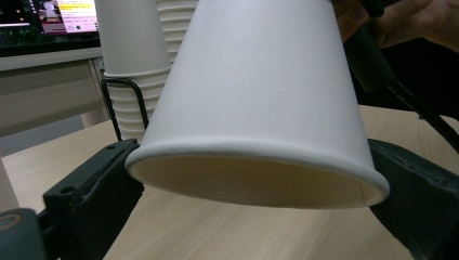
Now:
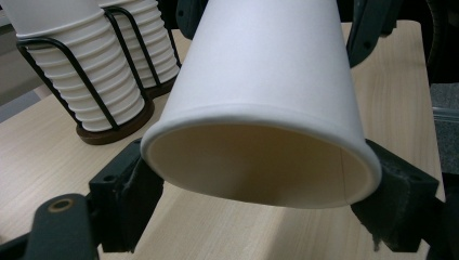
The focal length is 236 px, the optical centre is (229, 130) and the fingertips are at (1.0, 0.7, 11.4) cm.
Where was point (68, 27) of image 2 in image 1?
[146, 74]
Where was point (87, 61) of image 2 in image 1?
[151, 102]
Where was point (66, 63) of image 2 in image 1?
[134, 101]
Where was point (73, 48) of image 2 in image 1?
[144, 90]
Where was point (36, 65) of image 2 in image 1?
[108, 98]
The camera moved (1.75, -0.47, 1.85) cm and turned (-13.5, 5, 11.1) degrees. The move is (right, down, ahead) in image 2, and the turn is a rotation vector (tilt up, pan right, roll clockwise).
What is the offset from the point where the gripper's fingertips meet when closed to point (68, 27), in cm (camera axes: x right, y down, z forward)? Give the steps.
Match in image 1: (146, 74)
Lens distortion: small
With the camera's turn undone = (146, 74) rotated by (13.5, -5, -11.1) degrees = (98, 29)
Parallax in x = 98 - 68 = 30 px
Pixels from centre = 98 - 229 = -131 px
Depth = (focal length * move right - pixels from centre * move ahead) / parallax = (236 * 1.75 - (-131) * 1.85) / 30 = (413 - (-242.35)) / 30 = 655.35 / 30 = 21.8 cm
Right of the camera ~ -15.0 cm
Down from the camera ~ -9.6 cm
From the fingertips = (right, down, depth) - fingertips = (-15.0, -9.6, 21.8) - (1.0, 0.7, 11.4) = (-16.0, -10.3, 10.4) cm
Between the fingers? no
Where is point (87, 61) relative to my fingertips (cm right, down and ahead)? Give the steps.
Match in image 1: (151, 102)
Lens distortion: small
With the camera's turn undone = (151, 102) rotated by (13.5, -5, -11.1) degrees = (113, 61)
Parallax in x = 113 - 87 = 26 px
Pixels from centre = 113 - 229 = -116 px
Depth = (focal length * move right - pixels from centre * move ahead) / parallax = (236 * 1.75 - (-116) * 1.85) / 26 = (413 - (-214.6)) / 26 = 627.6 / 26 = 24.1 cm
Right of the camera ~ -14.7 cm
Down from the camera ~ -7.2 cm
From the fingertips = (right, down, depth) - fingertips = (-14.7, -7.2, 24.1) - (1.0, 0.7, 11.4) = (-15.7, -7.9, 12.7) cm
Between the fingers? no
